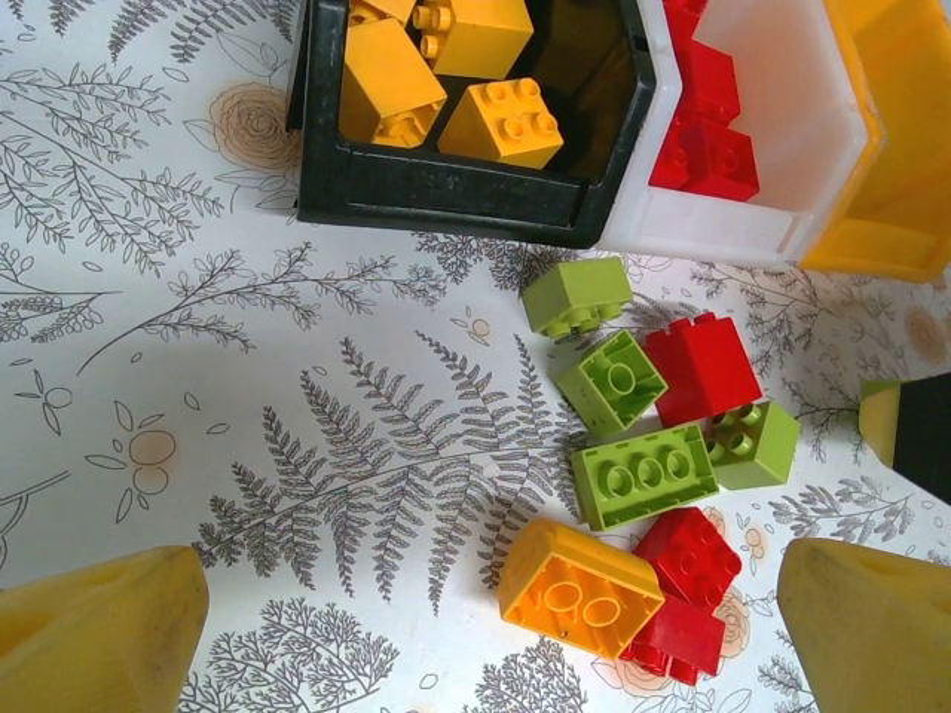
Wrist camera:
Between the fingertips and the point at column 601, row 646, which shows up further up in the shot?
The fingertips.

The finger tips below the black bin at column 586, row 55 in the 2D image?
Yes.

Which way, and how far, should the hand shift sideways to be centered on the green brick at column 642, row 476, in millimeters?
Right 65 mm.

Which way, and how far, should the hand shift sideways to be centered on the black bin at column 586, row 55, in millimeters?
Right 40 mm.

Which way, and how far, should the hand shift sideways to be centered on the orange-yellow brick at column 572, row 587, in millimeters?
Right 29 mm.

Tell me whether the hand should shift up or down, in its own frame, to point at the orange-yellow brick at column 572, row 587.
Down.

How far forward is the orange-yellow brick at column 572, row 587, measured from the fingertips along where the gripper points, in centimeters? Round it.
About 7 cm.

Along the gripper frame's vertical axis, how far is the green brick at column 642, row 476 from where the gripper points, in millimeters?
Down 78 mm.

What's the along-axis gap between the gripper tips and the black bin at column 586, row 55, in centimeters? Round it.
About 19 cm.

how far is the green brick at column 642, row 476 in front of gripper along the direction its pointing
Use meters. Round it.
About 0.13 m.

